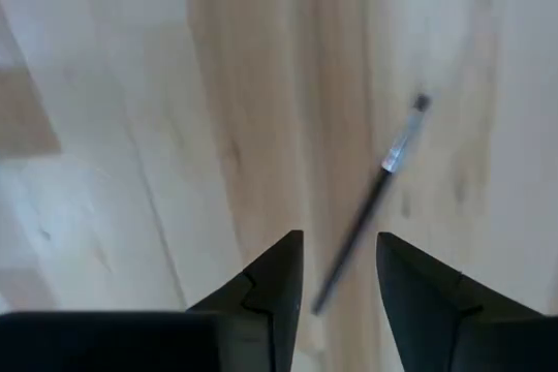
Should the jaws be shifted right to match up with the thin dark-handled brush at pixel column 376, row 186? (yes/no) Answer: yes
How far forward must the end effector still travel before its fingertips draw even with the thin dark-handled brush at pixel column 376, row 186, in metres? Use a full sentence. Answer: In the gripper's forward direction, the gap from the tips to the thin dark-handled brush at pixel column 376, row 186 measures 0.062m.
